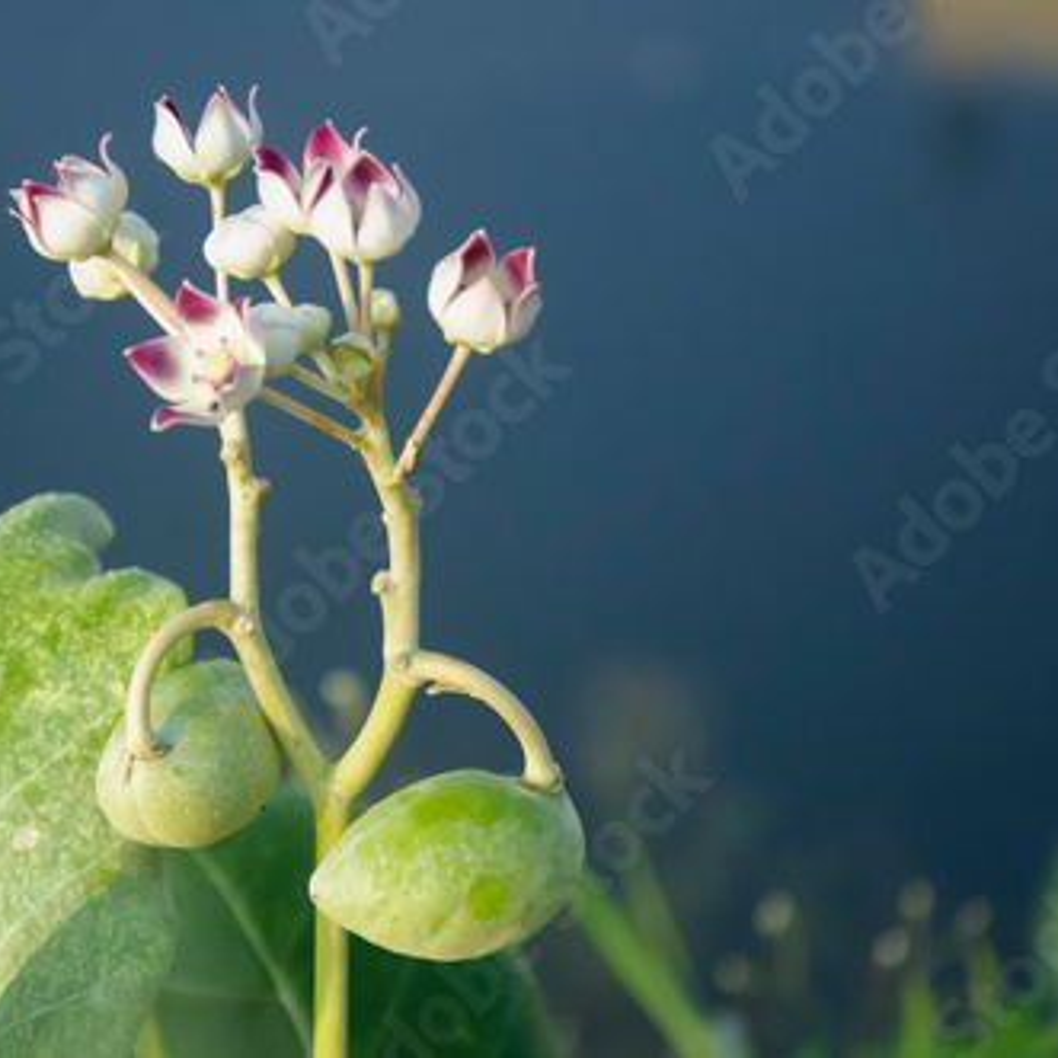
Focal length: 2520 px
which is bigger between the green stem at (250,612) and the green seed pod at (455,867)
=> the green stem
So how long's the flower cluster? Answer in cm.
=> 10.9 cm
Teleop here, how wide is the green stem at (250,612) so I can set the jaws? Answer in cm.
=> 0.5 cm
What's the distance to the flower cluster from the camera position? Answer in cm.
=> 52.5 cm
